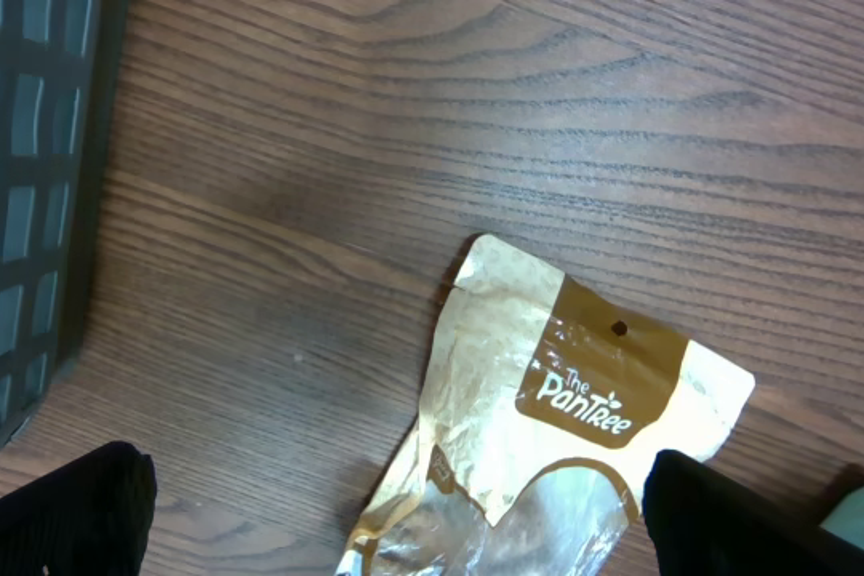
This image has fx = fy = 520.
Q: Check whether the tan-and-brown paper pouch @ (570, 389) lies right of the TCP. Yes or no?
A: Yes
Q: Tool tip moves 8.9 cm along its heading. Still short of the tan-and-brown paper pouch @ (570, 389) afterwards? Yes or no?
A: Yes
